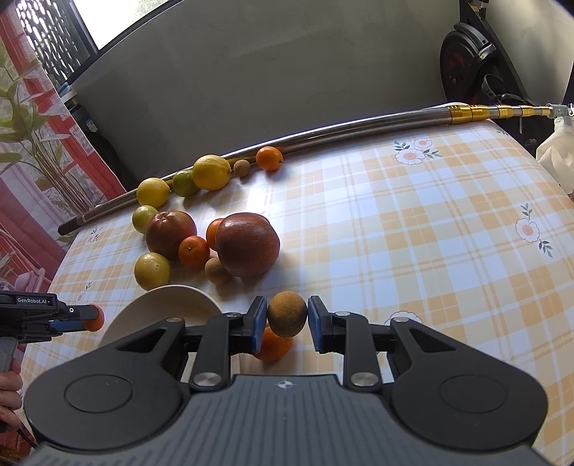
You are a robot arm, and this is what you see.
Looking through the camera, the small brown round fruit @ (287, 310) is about 0.131 m away.
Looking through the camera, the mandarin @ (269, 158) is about 0.377 m away.
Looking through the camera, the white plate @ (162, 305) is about 0.267 m away.
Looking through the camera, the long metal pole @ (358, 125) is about 0.367 m away.
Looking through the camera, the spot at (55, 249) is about 0.709 m away.
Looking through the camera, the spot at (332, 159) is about 0.362 m away.
